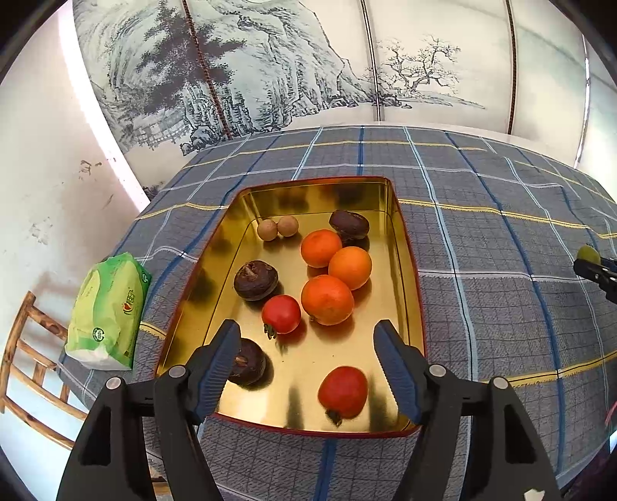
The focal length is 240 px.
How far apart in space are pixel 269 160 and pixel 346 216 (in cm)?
28.3

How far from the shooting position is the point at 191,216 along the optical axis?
0.338 meters

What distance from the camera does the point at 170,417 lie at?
0.049 meters

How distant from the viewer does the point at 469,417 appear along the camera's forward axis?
113mm

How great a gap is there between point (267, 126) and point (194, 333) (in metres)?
0.698

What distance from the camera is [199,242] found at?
294 mm

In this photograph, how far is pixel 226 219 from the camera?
235 millimetres

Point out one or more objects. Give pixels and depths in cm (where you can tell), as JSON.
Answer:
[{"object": "grey plaid tablecloth", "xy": [501, 308], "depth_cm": 16.0}, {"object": "green packet", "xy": [110, 312], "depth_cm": 17.8}, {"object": "red tomato", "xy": [343, 391], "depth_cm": 12.8}, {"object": "gold-lined tin", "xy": [408, 269]}]

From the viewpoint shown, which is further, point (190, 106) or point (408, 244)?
point (190, 106)

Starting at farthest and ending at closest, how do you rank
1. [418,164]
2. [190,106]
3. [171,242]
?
[190,106] → [418,164] → [171,242]

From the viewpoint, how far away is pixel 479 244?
0.211 m

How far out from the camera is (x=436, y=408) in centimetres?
5.2

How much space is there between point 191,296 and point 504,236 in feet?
1.115

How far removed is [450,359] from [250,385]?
0.158 metres

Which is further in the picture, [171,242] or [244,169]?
[244,169]

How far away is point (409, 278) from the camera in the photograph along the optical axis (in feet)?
0.557

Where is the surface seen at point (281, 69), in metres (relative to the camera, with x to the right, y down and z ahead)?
(-0.075, -0.561, 0.521)

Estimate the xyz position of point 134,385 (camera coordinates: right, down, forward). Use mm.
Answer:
(-64, 46, 62)
